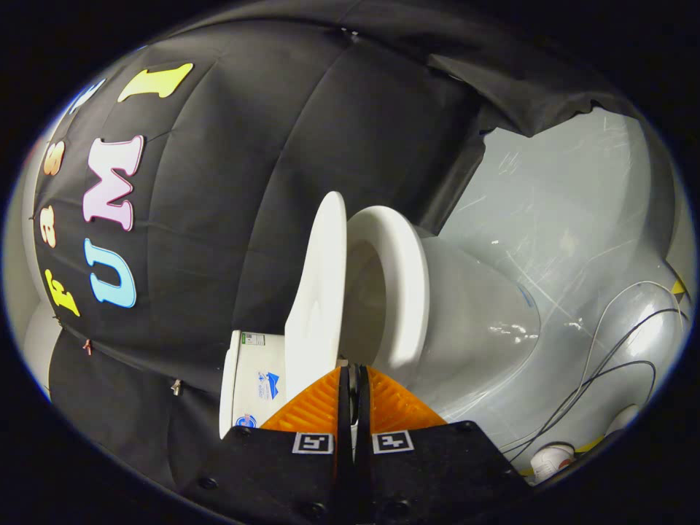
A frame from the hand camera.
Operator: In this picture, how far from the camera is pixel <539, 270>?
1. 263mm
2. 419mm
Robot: 2. 419mm
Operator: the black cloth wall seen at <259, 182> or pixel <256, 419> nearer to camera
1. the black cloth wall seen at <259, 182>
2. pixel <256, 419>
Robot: 2. pixel <256, 419>
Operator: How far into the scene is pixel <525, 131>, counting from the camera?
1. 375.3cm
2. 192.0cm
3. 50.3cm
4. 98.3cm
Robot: 3. 50.3cm
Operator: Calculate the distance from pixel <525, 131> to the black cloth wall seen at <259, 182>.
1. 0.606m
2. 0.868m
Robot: 2. 0.868m
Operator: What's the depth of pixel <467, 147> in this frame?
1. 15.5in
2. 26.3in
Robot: 2. 26.3in
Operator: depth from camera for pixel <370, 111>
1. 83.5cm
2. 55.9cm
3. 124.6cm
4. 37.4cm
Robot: 2. 55.9cm
